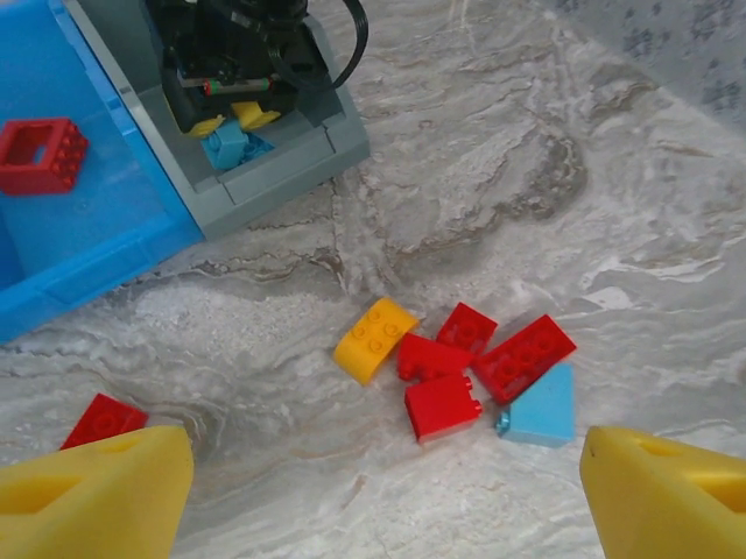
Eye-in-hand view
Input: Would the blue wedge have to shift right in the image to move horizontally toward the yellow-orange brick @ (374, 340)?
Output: no
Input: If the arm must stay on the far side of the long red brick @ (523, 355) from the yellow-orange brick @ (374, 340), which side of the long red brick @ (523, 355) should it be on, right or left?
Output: right
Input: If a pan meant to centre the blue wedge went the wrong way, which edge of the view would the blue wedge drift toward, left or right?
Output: right
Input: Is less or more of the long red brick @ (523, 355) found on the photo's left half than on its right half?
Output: less
